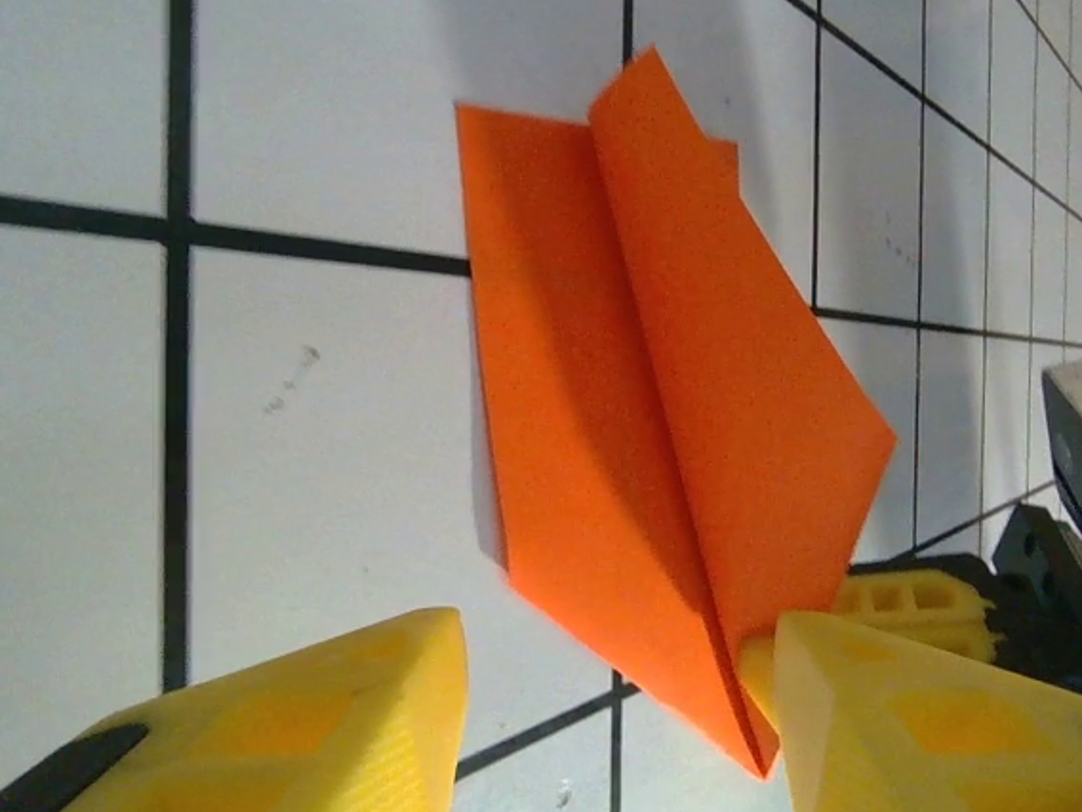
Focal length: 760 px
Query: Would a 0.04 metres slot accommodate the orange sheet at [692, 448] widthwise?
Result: no
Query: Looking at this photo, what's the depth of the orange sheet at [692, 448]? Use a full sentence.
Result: From where the picture was taken, the orange sheet at [692, 448] is about 0.182 metres away.
